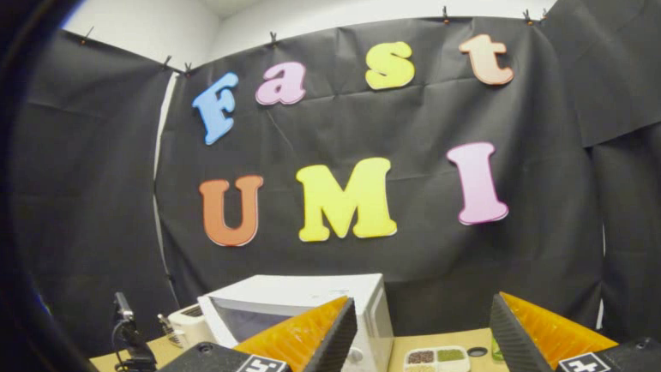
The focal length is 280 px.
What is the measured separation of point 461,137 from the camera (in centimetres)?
86.8

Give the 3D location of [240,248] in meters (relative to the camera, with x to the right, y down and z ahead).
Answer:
(-0.371, 0.268, 1.033)

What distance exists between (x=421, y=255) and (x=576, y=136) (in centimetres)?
75.2

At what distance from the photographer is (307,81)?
1116mm

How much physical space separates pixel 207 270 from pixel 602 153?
1.552 m

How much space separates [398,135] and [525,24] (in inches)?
34.83

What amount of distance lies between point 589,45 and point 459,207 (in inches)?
33.66

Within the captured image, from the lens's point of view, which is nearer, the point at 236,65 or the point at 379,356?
the point at 379,356

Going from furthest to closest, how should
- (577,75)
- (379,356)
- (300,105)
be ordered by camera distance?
(300,105)
(577,75)
(379,356)

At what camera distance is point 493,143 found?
80.6cm

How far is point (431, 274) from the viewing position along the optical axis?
821 millimetres

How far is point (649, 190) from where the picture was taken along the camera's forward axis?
1.153 ft

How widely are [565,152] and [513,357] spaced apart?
964 mm

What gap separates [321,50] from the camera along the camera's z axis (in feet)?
3.708

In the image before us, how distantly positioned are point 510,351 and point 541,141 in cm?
95.4

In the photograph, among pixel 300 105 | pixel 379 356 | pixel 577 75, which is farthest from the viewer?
pixel 300 105

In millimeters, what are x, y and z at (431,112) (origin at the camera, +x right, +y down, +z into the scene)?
(354, -307, 917)

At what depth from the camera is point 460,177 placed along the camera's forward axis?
84.1 centimetres

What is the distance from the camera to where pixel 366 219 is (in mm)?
946

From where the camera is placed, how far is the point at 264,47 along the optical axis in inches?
47.55

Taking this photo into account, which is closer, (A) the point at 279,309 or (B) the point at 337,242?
(A) the point at 279,309

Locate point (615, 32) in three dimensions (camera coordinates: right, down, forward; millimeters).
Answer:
(820, -595, 359)
